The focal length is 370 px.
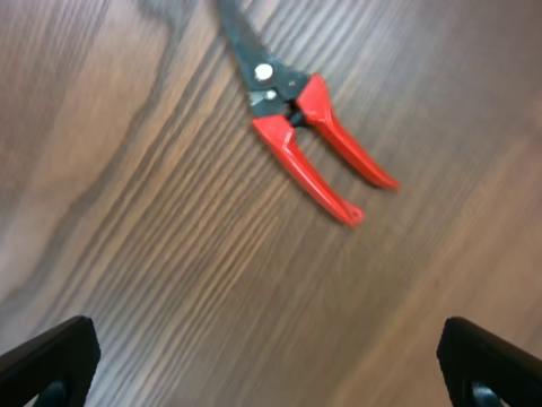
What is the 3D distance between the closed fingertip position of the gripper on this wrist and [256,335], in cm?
19.4

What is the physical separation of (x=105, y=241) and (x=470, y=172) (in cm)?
26.4

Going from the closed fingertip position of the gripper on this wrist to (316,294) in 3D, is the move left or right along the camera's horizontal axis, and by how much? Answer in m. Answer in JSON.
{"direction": "right", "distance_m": 0.035}

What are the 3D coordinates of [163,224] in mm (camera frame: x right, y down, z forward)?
(-73, 14, 247)

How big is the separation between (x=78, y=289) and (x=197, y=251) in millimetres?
85

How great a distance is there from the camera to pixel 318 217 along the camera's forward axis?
0.261 m

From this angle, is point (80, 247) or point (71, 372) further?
point (80, 247)

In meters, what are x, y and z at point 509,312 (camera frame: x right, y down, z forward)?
(0.202, 0.092, 0.307)

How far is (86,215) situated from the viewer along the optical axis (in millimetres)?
239

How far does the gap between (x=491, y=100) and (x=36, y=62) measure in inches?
11.73

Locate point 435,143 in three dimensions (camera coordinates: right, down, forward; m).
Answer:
(0.117, -0.043, 0.260)

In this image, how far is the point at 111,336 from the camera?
26.1 centimetres

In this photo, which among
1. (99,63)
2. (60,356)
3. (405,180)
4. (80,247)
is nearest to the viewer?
(60,356)

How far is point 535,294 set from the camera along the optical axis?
306 mm

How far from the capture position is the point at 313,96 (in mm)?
226

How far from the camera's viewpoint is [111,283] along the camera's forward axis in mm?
252

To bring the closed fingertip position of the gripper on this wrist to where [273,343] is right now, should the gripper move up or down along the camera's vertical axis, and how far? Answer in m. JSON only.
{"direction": "down", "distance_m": 0.073}

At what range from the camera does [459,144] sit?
26.3cm

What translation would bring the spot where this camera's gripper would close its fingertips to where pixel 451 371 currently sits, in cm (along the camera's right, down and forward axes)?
(4.6, 0.8, -0.5)

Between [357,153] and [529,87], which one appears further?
[529,87]

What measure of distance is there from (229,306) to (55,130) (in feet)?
0.538

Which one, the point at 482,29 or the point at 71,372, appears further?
the point at 482,29

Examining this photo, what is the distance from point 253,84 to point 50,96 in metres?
0.122

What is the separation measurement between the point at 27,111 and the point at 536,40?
1.111 feet

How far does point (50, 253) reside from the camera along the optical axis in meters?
0.241

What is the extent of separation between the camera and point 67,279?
247 mm

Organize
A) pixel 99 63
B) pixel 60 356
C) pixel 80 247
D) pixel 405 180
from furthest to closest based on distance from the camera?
pixel 405 180 → pixel 80 247 → pixel 99 63 → pixel 60 356
